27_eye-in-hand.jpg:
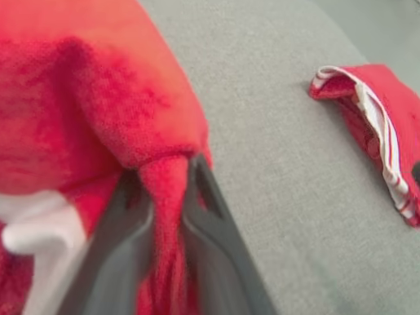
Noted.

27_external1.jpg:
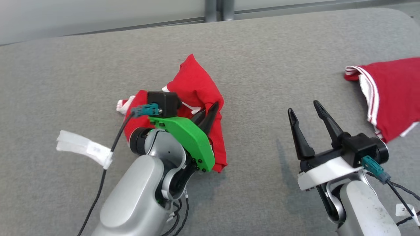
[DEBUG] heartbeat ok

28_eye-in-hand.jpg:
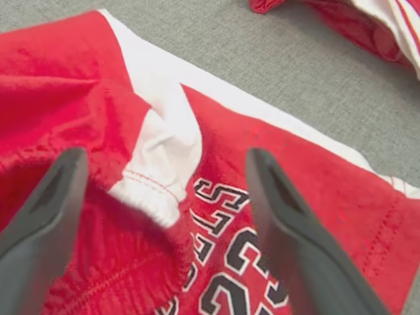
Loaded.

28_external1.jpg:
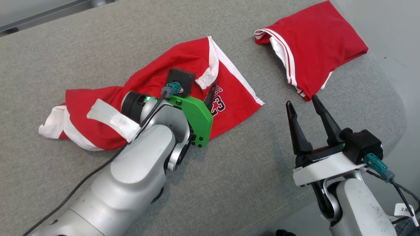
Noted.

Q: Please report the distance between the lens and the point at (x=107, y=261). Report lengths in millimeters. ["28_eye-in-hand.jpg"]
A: 124 mm
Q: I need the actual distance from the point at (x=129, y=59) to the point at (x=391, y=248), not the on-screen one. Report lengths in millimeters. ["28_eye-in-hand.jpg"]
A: 128 mm
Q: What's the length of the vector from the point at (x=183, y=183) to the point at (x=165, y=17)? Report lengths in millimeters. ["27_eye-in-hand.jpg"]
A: 292 mm
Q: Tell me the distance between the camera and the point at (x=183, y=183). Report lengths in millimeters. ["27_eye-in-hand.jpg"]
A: 94 mm
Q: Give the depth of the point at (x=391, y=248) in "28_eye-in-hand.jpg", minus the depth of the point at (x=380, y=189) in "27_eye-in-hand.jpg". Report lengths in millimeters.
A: -235 mm
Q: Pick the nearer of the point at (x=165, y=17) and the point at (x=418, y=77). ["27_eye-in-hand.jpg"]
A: the point at (x=165, y=17)
